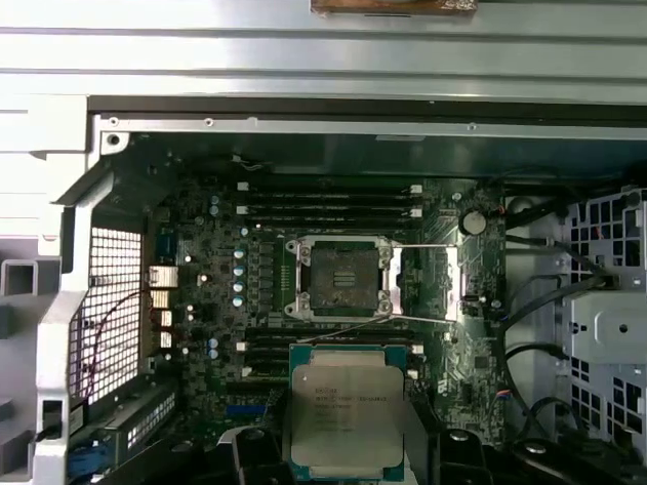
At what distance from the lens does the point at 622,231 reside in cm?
30.3

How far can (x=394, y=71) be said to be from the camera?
384 millimetres

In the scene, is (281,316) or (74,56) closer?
(281,316)

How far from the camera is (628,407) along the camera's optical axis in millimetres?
293

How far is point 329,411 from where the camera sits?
153mm

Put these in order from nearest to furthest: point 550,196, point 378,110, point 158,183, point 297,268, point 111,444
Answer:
point 378,110, point 111,444, point 158,183, point 297,268, point 550,196

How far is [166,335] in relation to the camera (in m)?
0.340

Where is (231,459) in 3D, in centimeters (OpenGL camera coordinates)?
(-2.4, -5.6, -10.4)

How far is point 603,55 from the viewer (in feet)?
1.248

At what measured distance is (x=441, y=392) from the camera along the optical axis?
35.4 cm

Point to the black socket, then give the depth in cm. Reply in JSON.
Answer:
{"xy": [337, 277], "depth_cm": 35.6}

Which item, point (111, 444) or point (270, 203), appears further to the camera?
point (270, 203)

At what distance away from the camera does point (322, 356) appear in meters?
0.158

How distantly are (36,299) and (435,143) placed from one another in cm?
37.2

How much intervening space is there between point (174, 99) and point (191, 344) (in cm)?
22.0

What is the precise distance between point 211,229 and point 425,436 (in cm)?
28.2

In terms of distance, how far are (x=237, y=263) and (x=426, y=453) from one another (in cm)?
26.8

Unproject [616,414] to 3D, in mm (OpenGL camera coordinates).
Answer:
(223, -131, -303)
